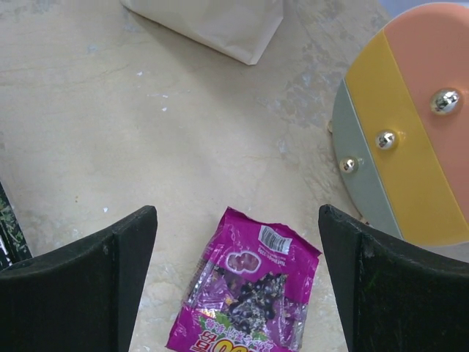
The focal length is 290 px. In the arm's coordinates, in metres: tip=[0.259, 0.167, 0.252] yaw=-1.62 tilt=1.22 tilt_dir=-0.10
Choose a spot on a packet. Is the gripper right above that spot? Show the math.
Packet: pixel (245, 303)
Going straight down, the gripper lands at: (217, 245)
Gap right in the image: about 0.032 m
Gap up in the image: about -0.060 m
Image right, in the arm's axes = (cos(yaw), sin(yaw)) = (cos(-1.62), sin(-1.62)) = (-0.049, -0.999)
Image up, in the arm's axes = (-sin(yaw), cos(yaw)) = (0.999, -0.049)
Move = gap right * image right + gap up * image up = 0.032 * (-0.049, -0.999) + (-0.060) * (0.999, -0.049) = (-0.062, -0.029) m
New position = tip + move = (0.259, 0.167) + (-0.062, -0.029) = (0.197, 0.138) m
Distance to move = sqrt((-0.062)^2 + (-0.029)^2) = 0.068 m
Lined up (within 0.02 m)? 0.068 >= 0.02, so no
